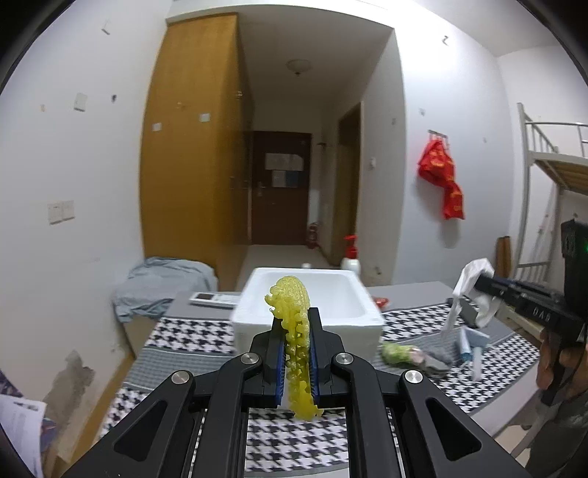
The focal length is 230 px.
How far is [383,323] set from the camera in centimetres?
23.7

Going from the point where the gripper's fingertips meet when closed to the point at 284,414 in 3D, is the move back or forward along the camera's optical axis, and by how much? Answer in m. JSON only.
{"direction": "forward", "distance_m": 0.142}

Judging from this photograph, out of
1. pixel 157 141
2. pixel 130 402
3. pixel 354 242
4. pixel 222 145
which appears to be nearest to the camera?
pixel 130 402

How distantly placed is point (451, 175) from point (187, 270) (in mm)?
1943

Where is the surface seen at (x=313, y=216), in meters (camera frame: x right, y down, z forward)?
(0.327, -0.730, 4.090)

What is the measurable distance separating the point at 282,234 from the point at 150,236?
2851 millimetres

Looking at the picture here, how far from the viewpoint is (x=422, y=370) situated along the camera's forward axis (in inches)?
13.35

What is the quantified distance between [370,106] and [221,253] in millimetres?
1914

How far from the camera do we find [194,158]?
1.287 m

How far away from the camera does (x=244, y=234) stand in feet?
10.573

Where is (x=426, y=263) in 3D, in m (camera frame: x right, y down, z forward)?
(1.035, 0.059, 1.587)

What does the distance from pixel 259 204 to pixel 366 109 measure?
254.6 centimetres

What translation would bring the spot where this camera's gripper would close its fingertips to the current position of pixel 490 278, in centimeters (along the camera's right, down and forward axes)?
(21.1, -1.1, 4.7)

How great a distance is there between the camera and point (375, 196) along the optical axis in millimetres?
1856

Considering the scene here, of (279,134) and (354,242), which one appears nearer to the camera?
(354,242)

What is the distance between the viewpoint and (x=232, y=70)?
4.285 ft

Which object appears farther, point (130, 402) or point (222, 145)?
point (222, 145)

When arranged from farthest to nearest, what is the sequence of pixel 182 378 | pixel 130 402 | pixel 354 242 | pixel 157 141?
pixel 157 141 → pixel 354 242 → pixel 130 402 → pixel 182 378

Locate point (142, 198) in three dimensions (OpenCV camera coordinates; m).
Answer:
(-1.088, -0.413, 1.306)

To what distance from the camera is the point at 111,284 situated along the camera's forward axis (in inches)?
39.26

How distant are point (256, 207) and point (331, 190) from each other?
144.8 cm

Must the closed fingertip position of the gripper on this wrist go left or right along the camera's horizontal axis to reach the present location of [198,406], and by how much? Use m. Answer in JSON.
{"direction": "left", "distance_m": 0.035}

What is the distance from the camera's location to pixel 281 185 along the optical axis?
3866mm

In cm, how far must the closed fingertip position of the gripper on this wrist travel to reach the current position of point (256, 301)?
17.9

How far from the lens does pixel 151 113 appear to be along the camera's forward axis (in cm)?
112.6

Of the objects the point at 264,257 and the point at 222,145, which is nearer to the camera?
the point at 222,145

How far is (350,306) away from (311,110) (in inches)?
164.31
